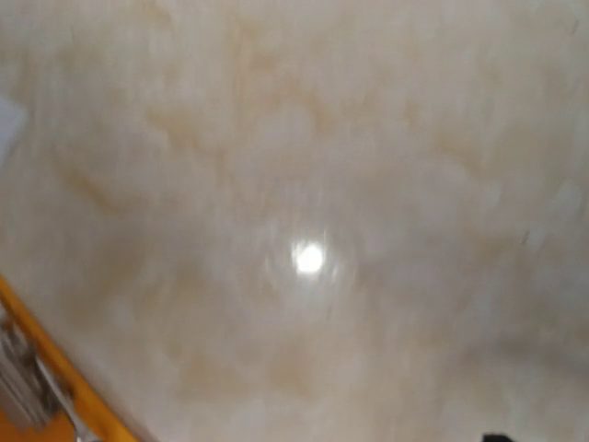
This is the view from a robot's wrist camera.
**Question:** How far does pixel (154, 429) sit from pixel (420, 199)?
a) 22.6 cm b) 15.9 cm c) 11.2 cm
**Answer:** b

**Question:** Tell me the distance between the camera and pixel (27, 80).
a) 5.8 cm b) 26.1 cm c) 12.3 cm
**Answer:** b

**Question:** From the camera, how far is pixel (264, 197)?
a) 4.5 cm b) 21.9 cm c) 48.1 cm d) 9.9 cm
**Answer:** b

**Question:** What's the straight distance from pixel (440, 191) over to pixel (432, 97)?
a) 5.0 cm b) 2.3 cm
**Answer:** a

**Question:** Does pixel (67, 94) or pixel (440, 191) sit farther from the camera?
a) pixel (67, 94) b) pixel (440, 191)
**Answer:** a

**Question:** I want to know how far pixel (432, 97) is from the camera.
a) 33.1 cm b) 22.1 cm
**Answer:** b

**Question:** At what distance from the camera does pixel (154, 429) appear?
a) 19.6 cm b) 37.4 cm
**Answer:** a

**Question:** Give the depth of pixel (420, 199) relative to the camera.
a) 55.2 cm b) 33.9 cm c) 12.8 cm d) 20.8 cm
**Answer:** d

